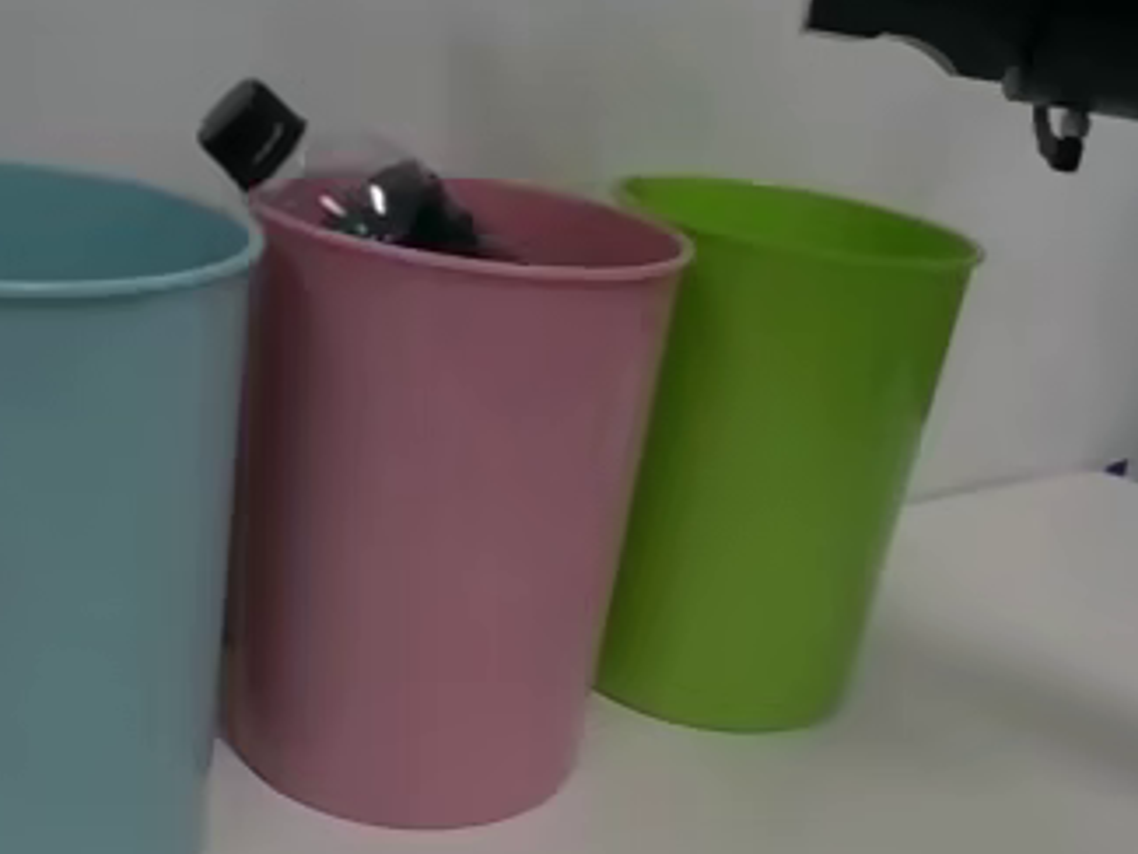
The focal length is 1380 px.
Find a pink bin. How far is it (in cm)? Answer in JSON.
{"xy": [442, 502], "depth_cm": 44.2}
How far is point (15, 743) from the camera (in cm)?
38.3
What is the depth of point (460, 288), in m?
0.411
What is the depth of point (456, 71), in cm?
58.6
